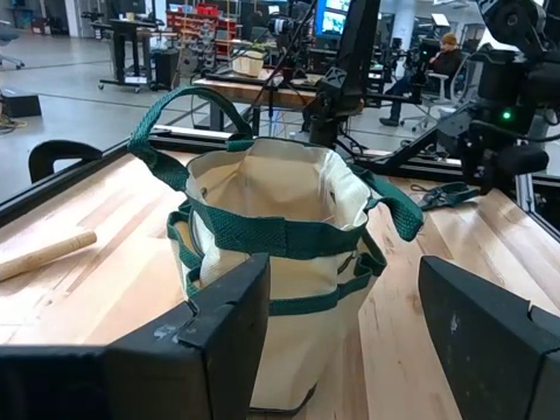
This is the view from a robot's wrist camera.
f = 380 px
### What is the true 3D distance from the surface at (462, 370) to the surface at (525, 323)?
0.9 inches

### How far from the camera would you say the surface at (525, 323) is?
2.5 inches

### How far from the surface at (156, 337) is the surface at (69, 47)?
241.6 inches

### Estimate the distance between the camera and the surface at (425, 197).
25.5 inches

